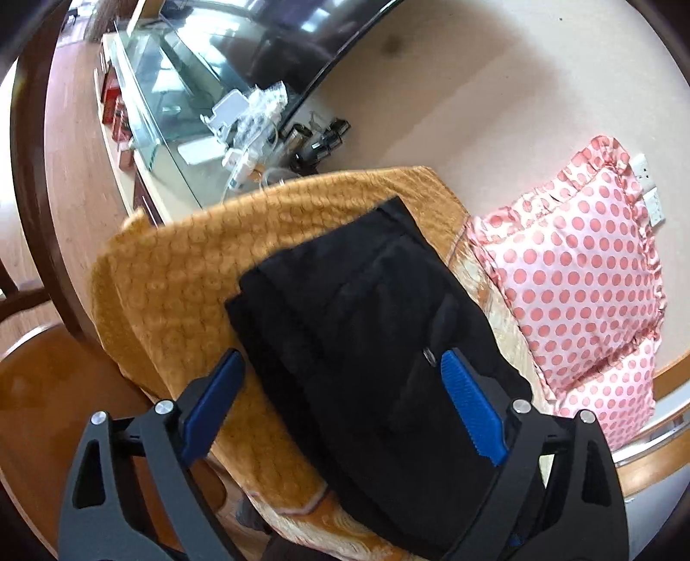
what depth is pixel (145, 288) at 0.099 m
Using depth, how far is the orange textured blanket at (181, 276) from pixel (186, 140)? 0.582 m
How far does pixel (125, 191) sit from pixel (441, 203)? 0.890 m
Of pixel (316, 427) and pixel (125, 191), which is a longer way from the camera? Pixel (125, 191)
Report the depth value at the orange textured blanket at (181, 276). 0.113 m
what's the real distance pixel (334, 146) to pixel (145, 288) 0.627 m
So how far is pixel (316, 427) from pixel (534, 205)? 0.567 m
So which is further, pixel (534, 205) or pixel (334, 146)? Pixel (334, 146)
